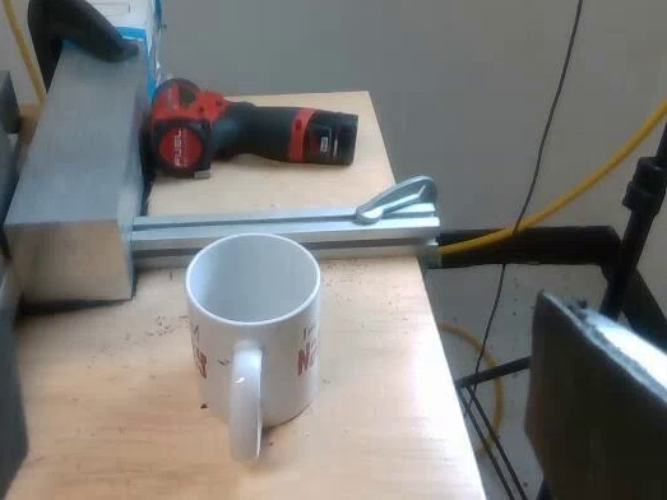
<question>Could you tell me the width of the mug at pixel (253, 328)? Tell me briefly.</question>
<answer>The mug at pixel (253, 328): about 77 millimetres.</answer>
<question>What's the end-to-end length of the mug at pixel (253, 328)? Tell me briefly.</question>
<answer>It comes to about 138 millimetres.</answer>
